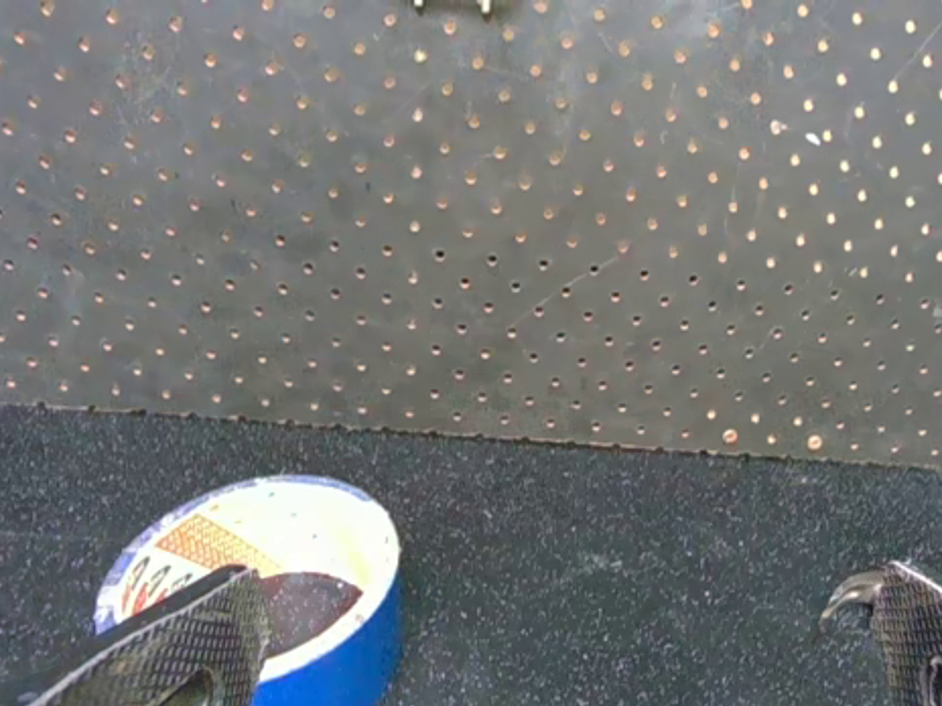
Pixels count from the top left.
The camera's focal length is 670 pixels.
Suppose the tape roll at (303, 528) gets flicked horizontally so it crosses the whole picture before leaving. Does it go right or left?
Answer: Right.
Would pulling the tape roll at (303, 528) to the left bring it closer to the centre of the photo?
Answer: No.
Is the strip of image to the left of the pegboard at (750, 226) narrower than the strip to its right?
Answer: No.
